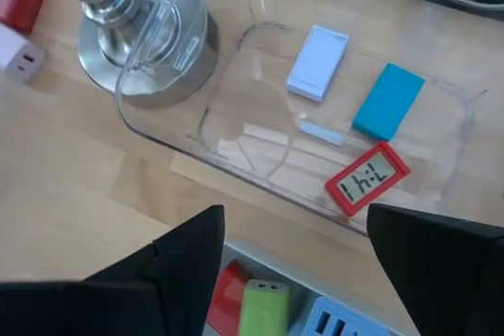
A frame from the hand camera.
In standard image coordinates, is the x value of the red charger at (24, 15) less than half the image width?
Yes.
If the white block at (323, 50) rolls and bumps the red charger, does the red charger get pushed left or right as the camera sees it?
Left.
